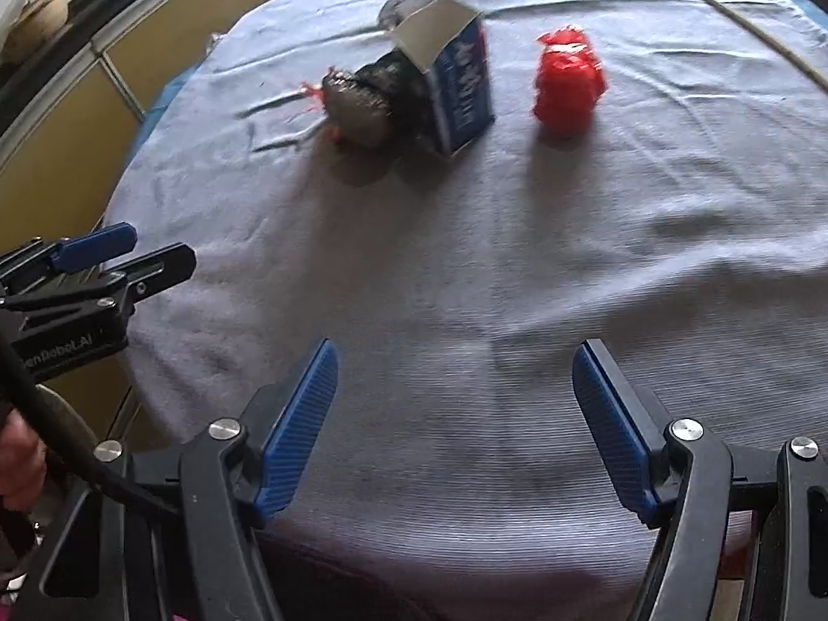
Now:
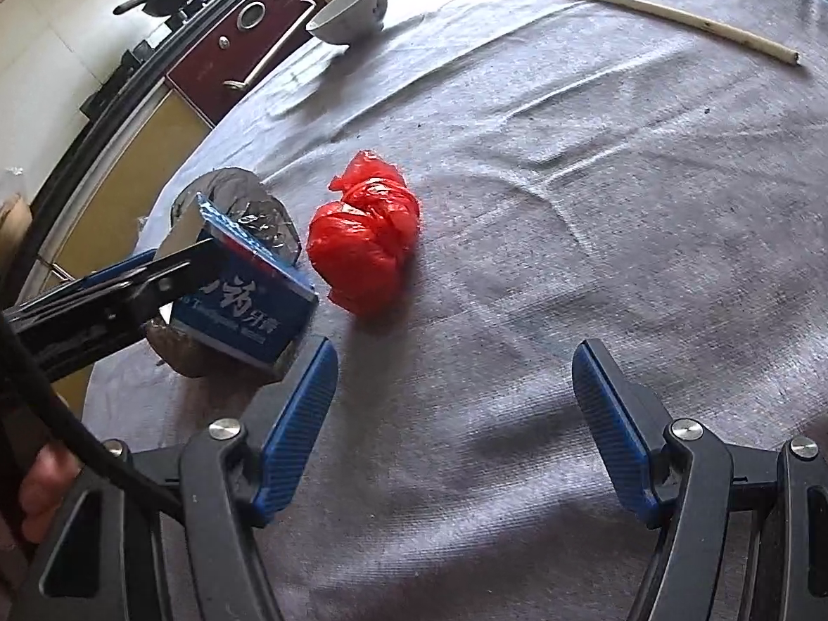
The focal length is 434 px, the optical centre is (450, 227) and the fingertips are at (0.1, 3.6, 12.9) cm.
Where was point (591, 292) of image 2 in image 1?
[719, 162]
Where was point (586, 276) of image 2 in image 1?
[714, 153]
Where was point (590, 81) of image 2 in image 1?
[710, 53]
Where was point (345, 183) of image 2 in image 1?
[556, 41]
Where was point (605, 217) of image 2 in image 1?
[723, 128]
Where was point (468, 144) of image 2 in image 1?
[623, 57]
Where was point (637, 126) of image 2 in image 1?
[741, 89]
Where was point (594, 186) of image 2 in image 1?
[716, 110]
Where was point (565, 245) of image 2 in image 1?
[699, 134]
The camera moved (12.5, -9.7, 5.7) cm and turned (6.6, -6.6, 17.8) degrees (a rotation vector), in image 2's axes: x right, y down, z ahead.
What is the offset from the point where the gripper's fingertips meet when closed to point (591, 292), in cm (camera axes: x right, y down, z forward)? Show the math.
Same point in image 1: (719, 162)
Lens distortion: too large to triangulate
Depth ≈ 16.9 cm
Right of the camera ≈ 5.8 cm
Down from the camera ≈ 2.6 cm
Offset = (right, down, depth) - fingertips = (5.8, 2.6, 16.9) - (0.1, 3.6, 12.9) = (5.7, -1.0, 4.0) cm
Between the fingers? no
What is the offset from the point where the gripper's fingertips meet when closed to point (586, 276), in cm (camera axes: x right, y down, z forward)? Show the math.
Same point in image 1: (714, 153)
Lens distortion: too large to triangulate
Depth ≈ 17.4 cm
Right of the camera ≈ 5.7 cm
Down from the camera ≈ 2.0 cm
Offset = (right, down, depth) - fingertips = (5.7, 2.0, 17.4) - (0.1, 3.6, 12.9) = (5.6, -1.6, 4.5) cm
Between the fingers? no
